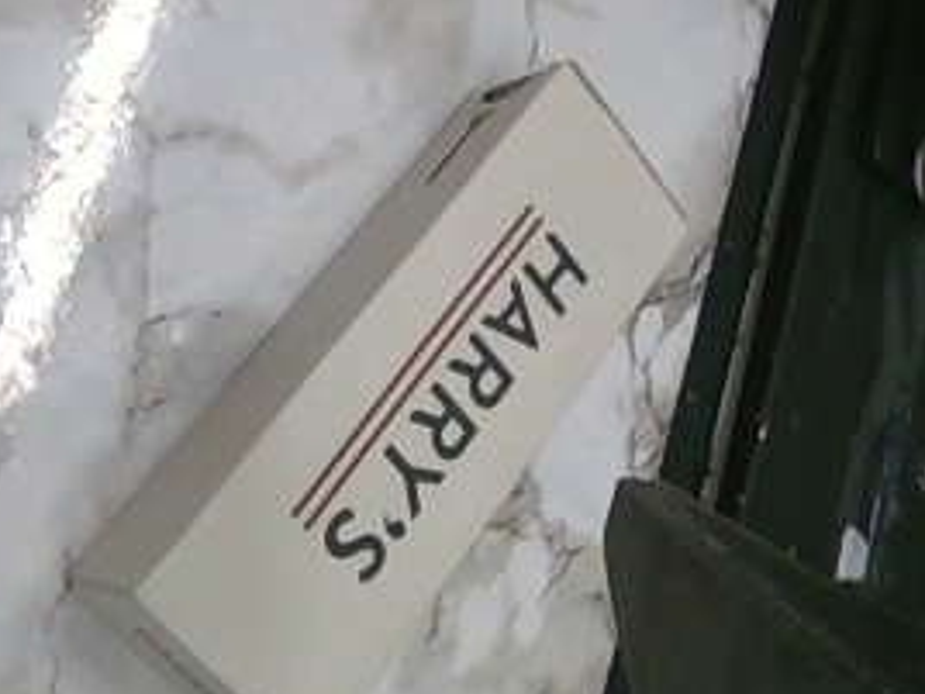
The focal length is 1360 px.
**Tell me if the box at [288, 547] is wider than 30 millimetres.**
Yes

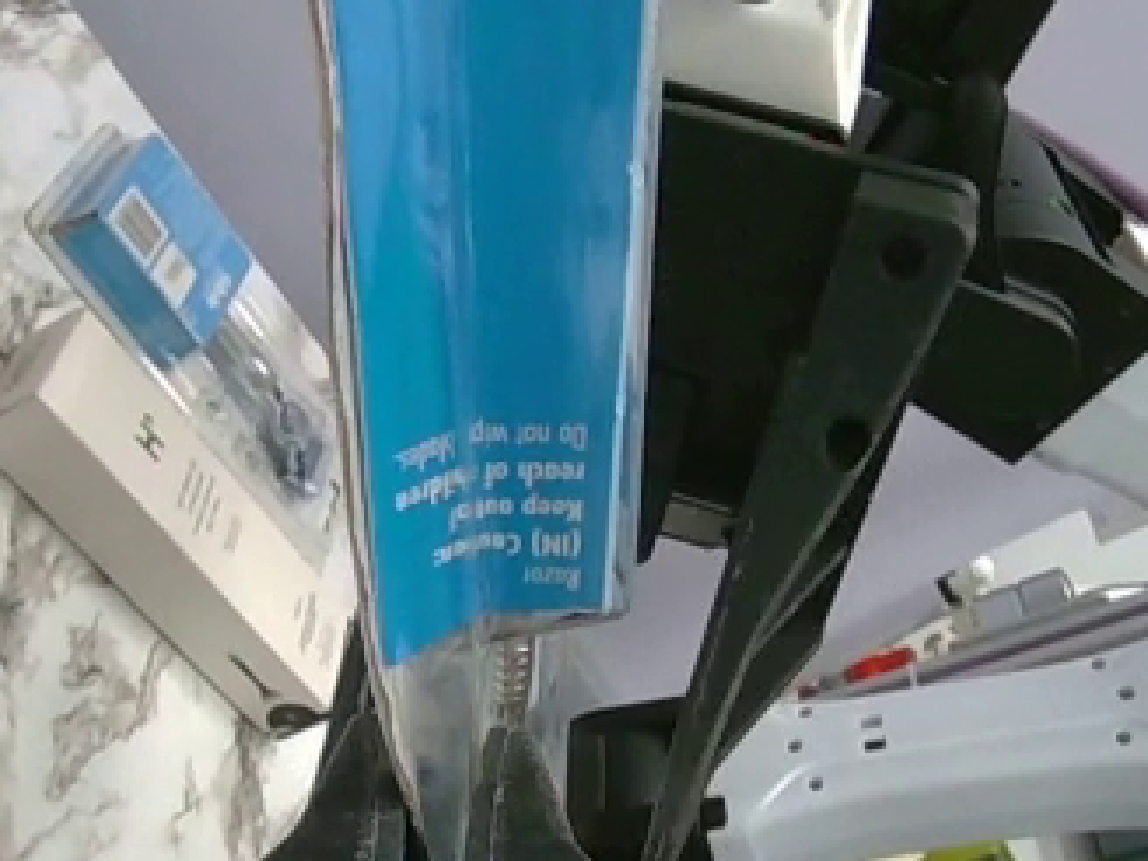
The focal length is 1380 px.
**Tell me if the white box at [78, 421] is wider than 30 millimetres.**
Yes

